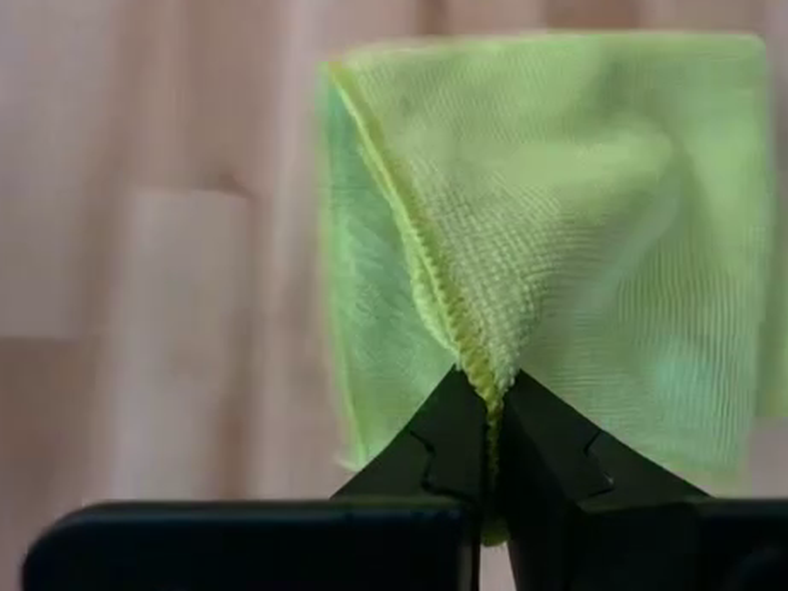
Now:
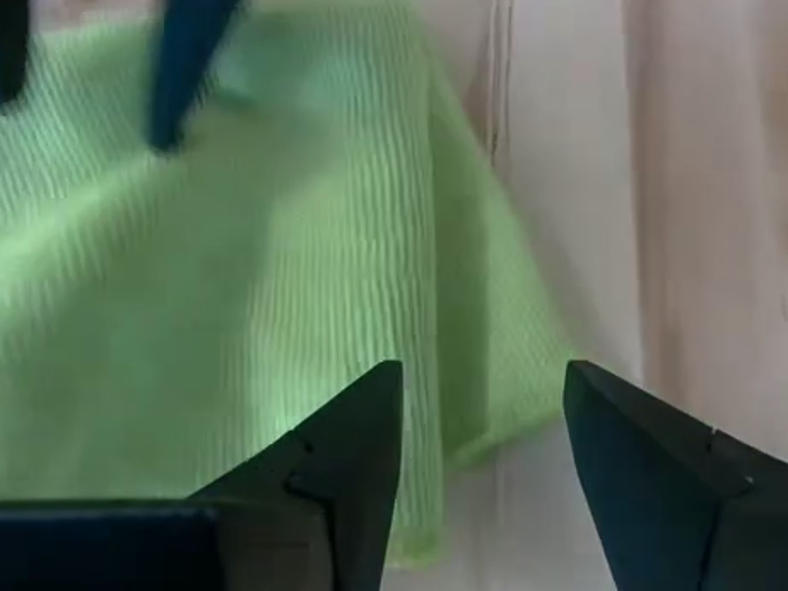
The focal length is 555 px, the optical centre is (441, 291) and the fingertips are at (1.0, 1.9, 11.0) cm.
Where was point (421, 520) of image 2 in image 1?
[729, 456]
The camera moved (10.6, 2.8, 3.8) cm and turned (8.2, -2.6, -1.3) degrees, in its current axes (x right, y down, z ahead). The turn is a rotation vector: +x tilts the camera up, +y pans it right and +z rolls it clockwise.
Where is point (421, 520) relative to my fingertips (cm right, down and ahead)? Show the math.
Match in image 1: (729, 456)
Lens distortion: small
With the camera's turn undone = (729, 456) rotated by (-8.2, 2.6, 1.3) degrees = (774, 560)
Parallax in x = 774 - 421 = 353 px
Pixels from centre = 774 - 441 = 333 px
Depth = (focal length · move right - pixels from centre · move ahead) / parallax = (555 · 10.6 - 333 · 3.8) / 353 = (5883 - 1265.4) / 353 = 4617.6 / 353 = 13.1 cm
Right of the camera = (x - centre x) · depth / focal length = (421 - 441) · 13.1 / 555 = -0.5 cm
Down from the camera = (y - centre y) · depth / focal length = (520 - 291) · 13.1 / 555 = 5.4 cm
Offset = (right, down, depth) - fingertips = (-0.5, 5.4, 13.1) - (1.0, 1.9, 11.0) = (-1.5, 3.5, 2.1) cm
Would closing now pinch that exact spot? no
